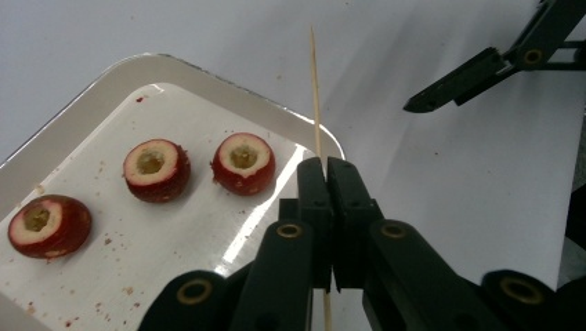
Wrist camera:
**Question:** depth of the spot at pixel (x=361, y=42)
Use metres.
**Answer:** That's 0.215 metres.

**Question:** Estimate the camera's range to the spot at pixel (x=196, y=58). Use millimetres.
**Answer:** It's 203 millimetres away.

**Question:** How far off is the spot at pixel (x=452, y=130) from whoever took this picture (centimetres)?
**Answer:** Roughly 18.3 centimetres.

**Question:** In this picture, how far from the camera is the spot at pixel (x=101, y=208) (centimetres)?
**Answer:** Estimated at 15.2 centimetres.

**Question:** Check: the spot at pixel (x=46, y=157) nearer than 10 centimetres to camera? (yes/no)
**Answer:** No.

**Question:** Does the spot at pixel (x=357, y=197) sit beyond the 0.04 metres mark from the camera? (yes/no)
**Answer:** Yes.

